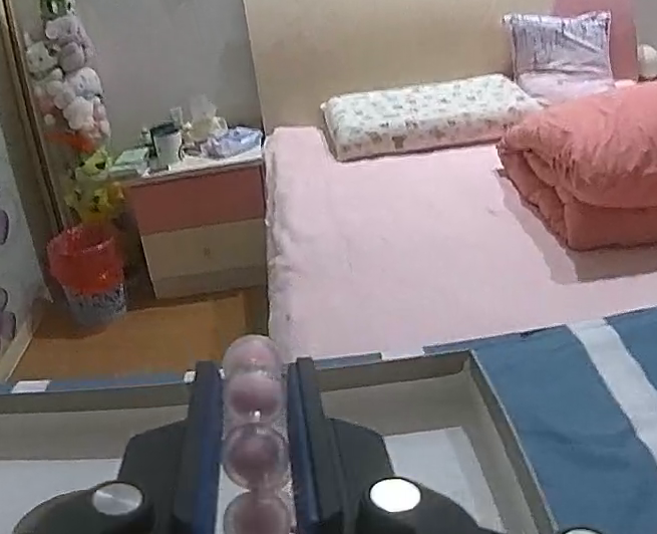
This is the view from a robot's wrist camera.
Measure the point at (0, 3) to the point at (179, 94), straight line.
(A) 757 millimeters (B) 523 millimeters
A
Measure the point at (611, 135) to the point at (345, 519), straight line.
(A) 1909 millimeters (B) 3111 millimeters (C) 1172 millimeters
C
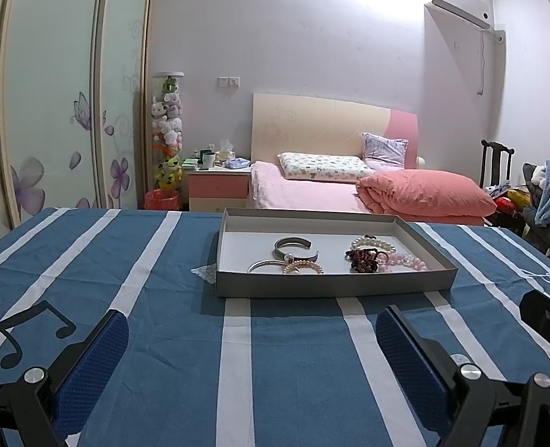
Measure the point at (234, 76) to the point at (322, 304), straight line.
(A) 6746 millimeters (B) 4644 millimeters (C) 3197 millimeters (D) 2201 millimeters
D
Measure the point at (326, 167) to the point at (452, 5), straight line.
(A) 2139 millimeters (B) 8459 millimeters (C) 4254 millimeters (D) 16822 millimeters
A
